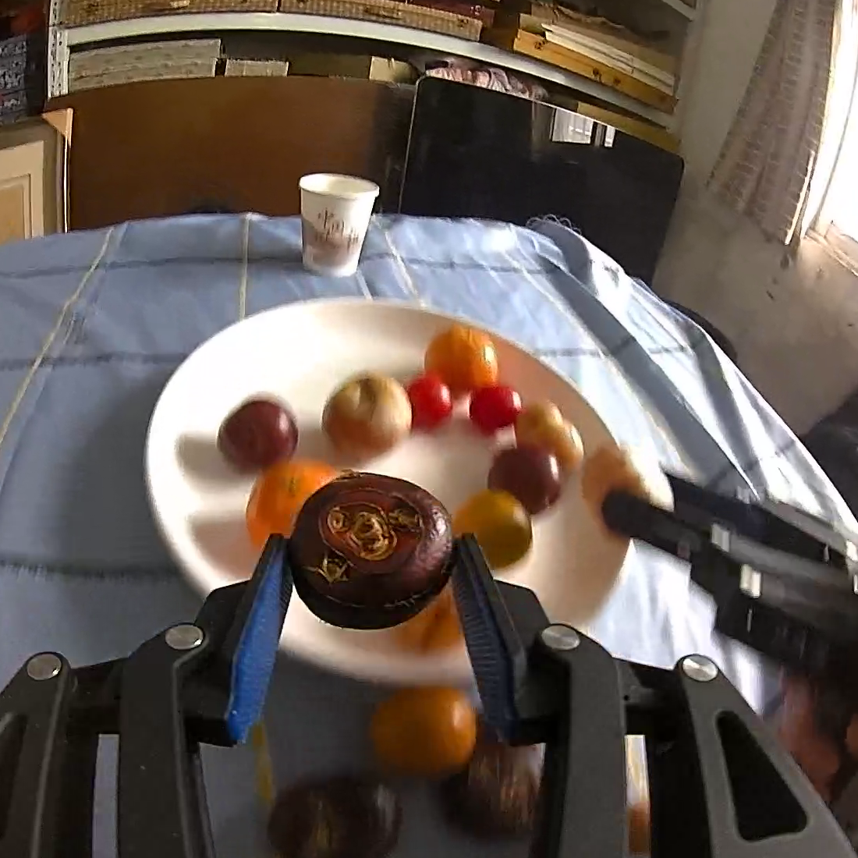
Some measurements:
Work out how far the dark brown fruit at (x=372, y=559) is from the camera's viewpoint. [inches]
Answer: approximately 4.3 in
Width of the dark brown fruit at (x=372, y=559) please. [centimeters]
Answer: approximately 4.0 cm
